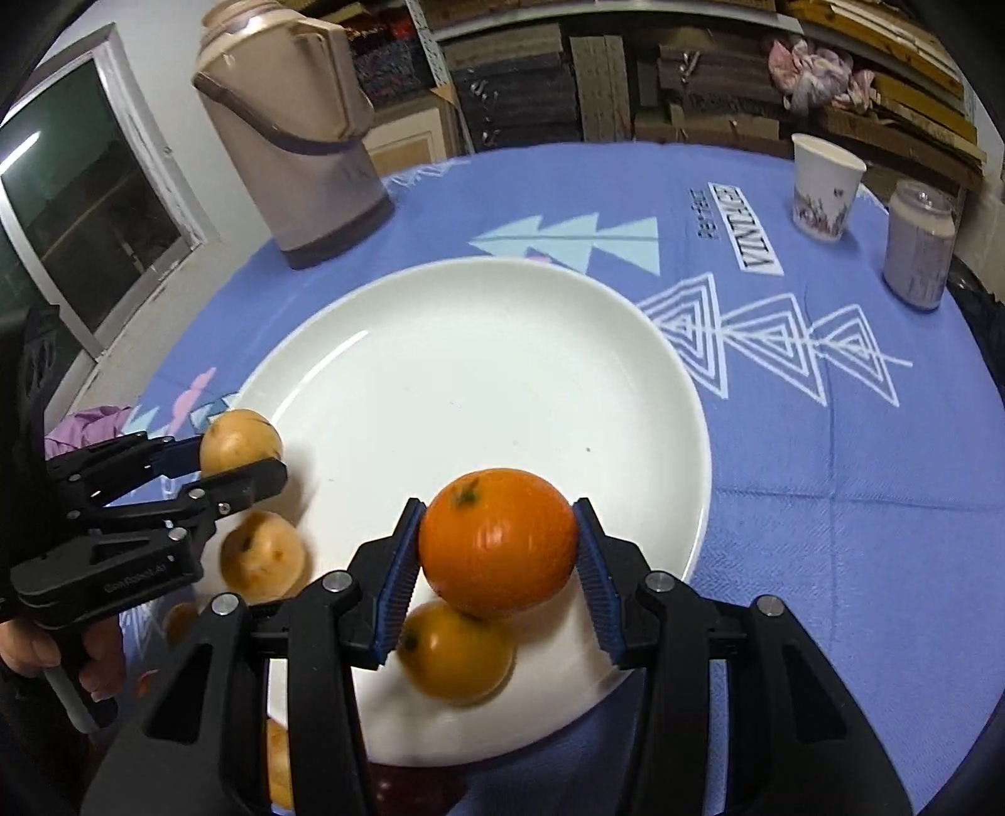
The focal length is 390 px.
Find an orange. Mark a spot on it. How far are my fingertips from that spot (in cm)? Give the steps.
Where the fingertips would meet: pixel (500, 519), depth ≈ 12.9 cm
Orange: pixel (497, 536), depth ≈ 9.2 cm
Forward = object depth − fingertip depth = 9.2 − 12.9 = -3.7 cm
Right of the fingertips ≈ -0.1 cm
Down from the fingertips ≈ -0.6 cm
Total distance = √(forward² + right² + down²) = √((-3.7)² + (-0.1)² + (-0.6)²) = 3.7 cm
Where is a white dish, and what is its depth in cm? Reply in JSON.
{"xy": [438, 372], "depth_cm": 21.4}
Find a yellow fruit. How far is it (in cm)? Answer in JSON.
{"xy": [239, 437], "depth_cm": 15.1}
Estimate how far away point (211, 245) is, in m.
1.000
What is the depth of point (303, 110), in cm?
26.5
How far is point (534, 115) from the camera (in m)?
0.981
